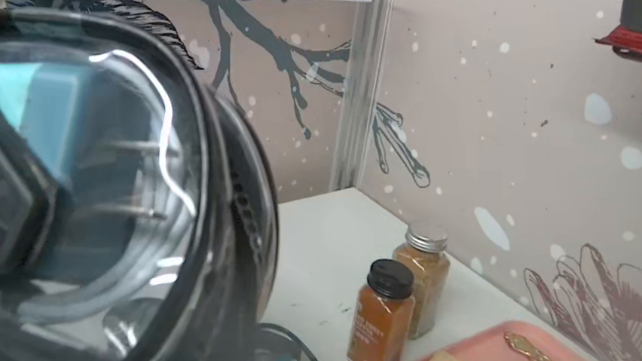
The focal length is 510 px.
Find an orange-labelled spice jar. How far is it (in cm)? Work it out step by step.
Position in the image: (383, 301)
Endpoints: (354, 311), (409, 324)
Size in pixels = sqrt((409 - 354)**2 + (324 - 311)**2) = 57 px
Actual size ~ 5.3 cm
Distance = focal length * actual size / size in pixels = 510 * 5.3 / 57 = 47.4 cm
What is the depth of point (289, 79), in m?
0.82
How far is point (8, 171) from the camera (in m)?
0.10
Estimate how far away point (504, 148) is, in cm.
68.8
